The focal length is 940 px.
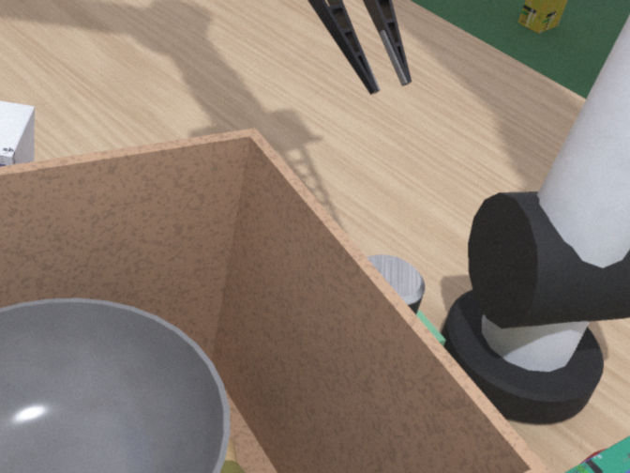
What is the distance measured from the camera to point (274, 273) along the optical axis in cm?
61.7

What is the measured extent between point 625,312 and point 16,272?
45.1 cm

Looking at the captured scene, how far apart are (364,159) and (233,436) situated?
42.0cm

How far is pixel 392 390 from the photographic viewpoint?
522 millimetres

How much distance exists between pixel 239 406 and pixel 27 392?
0.23 meters

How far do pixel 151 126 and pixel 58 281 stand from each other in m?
0.42

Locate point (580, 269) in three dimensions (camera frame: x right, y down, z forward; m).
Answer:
(0.194, 0.024, 0.682)

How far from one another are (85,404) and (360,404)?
15.8cm

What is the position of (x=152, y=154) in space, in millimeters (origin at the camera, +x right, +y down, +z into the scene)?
(-100, -50, 576)

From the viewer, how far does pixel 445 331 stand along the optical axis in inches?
31.08

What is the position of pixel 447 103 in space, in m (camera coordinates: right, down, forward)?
(0.164, -0.164, 1.156)

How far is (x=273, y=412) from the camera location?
2.163 ft

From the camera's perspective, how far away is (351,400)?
0.56m

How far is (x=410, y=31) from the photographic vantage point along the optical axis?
1.30 m

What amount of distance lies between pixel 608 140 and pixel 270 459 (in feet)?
1.07

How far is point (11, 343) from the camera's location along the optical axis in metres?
0.50

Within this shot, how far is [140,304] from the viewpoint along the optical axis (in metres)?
0.65

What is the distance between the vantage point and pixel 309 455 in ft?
2.05
